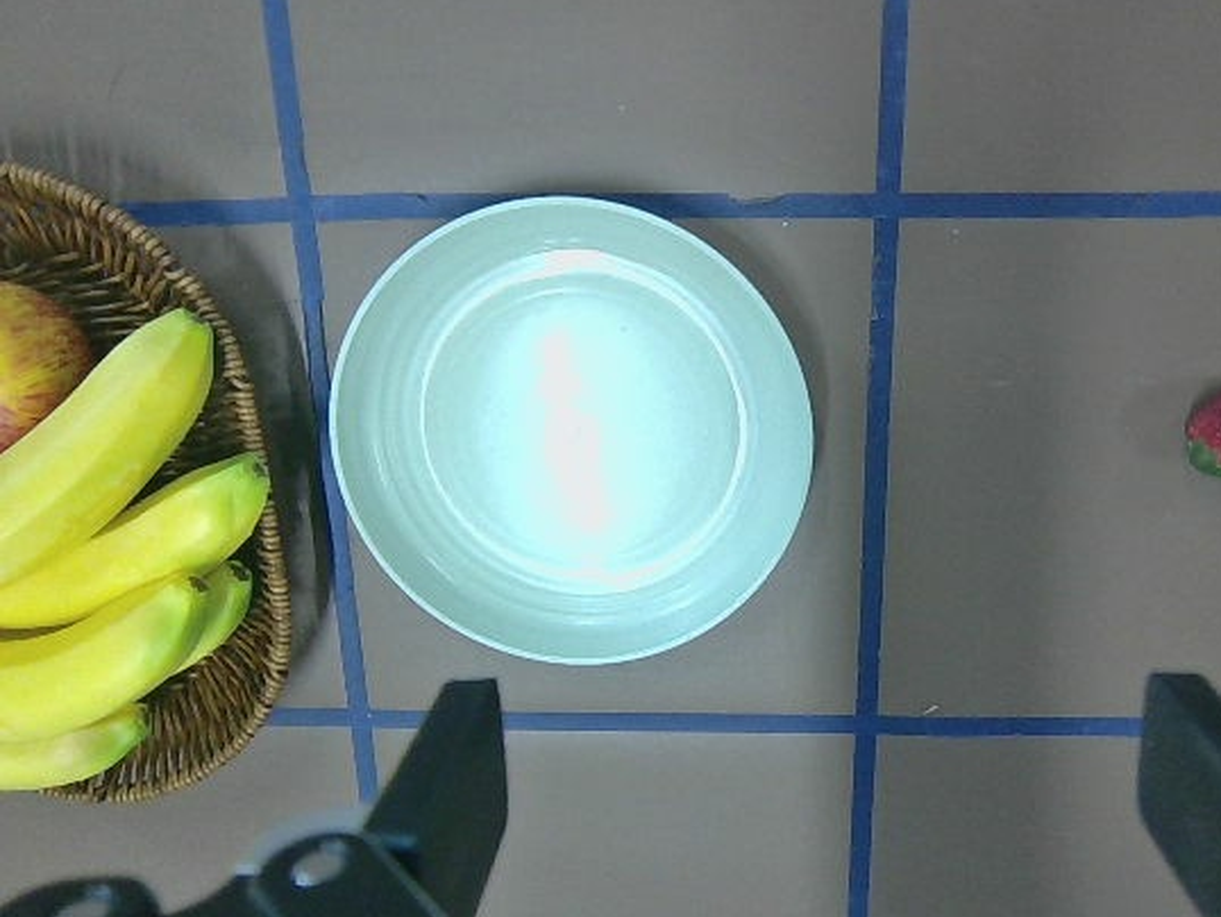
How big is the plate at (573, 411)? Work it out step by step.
Real size: about 19.5 cm
Edge pixels: (330, 430), (811, 430)
Size in the image = 811 - 330 = 481 px
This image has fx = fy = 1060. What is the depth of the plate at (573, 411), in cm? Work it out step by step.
Depth = focal length * real size / size in the image = 1060 * 19.5 / 481 = 43.0 cm
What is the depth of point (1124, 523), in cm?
46.1
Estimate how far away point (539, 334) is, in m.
0.435
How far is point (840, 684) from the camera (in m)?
0.487
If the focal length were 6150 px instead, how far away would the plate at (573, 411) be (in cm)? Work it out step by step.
Depth = focal length * real size / size in the image = 6150 * 19.5 / 481 = 249.3 cm
